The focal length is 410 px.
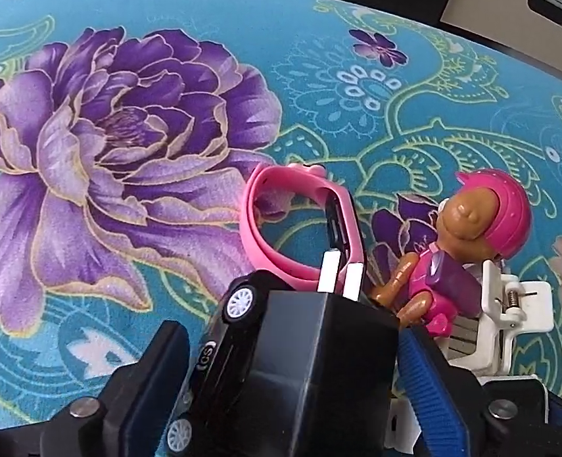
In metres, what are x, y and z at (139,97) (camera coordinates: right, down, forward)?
(-0.080, -0.073, 0.208)

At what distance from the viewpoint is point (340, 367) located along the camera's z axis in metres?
0.095

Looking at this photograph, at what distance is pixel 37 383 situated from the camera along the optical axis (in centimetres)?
11.8

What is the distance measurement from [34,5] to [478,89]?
36.6 centimetres

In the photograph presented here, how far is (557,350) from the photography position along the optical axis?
0.166 m

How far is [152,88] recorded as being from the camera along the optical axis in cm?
21.4

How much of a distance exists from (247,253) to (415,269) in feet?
0.221

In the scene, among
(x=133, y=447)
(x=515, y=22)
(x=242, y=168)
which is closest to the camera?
(x=133, y=447)

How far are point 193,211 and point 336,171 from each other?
0.075 m

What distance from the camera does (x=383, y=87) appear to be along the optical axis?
24.7cm

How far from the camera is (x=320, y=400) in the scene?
0.089 m

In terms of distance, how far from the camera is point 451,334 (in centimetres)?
13.6

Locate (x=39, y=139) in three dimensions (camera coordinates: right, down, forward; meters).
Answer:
(-0.125, -0.046, 0.178)

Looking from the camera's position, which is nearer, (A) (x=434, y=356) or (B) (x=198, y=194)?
(A) (x=434, y=356)

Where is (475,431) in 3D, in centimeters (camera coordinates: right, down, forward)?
(3.9, 4.1, 6.7)

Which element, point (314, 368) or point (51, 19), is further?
point (51, 19)

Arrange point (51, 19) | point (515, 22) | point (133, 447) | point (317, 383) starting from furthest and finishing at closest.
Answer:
point (515, 22) > point (51, 19) > point (317, 383) > point (133, 447)

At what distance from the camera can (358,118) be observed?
0.740 feet

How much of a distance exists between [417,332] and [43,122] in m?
0.203

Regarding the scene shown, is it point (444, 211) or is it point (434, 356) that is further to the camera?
point (444, 211)

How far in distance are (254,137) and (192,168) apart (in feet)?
0.126

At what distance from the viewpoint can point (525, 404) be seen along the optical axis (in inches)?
4.26

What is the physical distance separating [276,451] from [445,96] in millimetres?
253
